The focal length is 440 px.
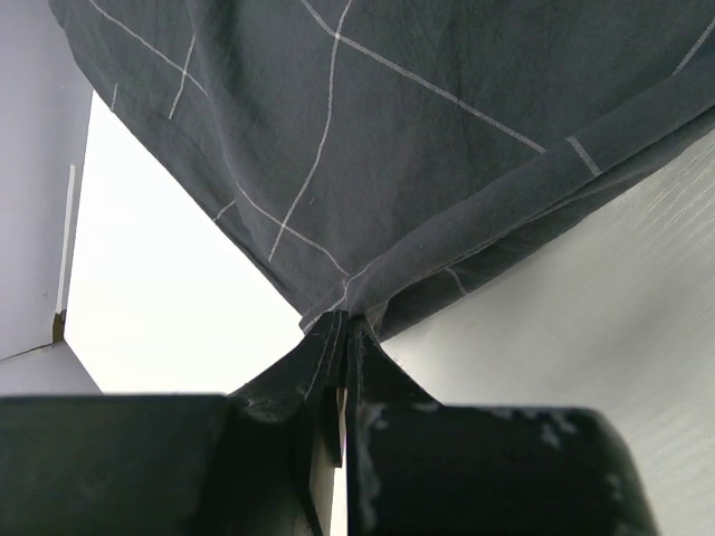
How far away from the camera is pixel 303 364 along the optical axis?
9.5 cm

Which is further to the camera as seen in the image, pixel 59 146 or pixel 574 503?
pixel 59 146

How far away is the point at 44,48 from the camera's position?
0.917 ft

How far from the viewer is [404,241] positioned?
0.16 m

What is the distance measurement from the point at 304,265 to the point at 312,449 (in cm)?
14.3

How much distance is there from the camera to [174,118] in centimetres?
22.8

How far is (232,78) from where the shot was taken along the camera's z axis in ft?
0.64

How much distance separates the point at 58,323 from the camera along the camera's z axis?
43.6 cm

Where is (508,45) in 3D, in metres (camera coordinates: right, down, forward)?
(0.045, -0.070, 0.134)

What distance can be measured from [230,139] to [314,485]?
6.76 inches

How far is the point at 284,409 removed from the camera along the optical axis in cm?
6.9

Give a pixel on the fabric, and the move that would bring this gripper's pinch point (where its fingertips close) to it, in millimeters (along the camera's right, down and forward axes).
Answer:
(390, 134), offset (15, -68, 14)

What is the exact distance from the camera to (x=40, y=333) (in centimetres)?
43.1

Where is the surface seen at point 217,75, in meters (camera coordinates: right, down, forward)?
(-0.066, -0.089, 0.197)

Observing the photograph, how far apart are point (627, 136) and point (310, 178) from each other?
118 mm

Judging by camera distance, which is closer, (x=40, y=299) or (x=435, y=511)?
(x=435, y=511)

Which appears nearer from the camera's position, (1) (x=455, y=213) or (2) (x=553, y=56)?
(2) (x=553, y=56)

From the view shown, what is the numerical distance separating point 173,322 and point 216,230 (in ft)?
0.29
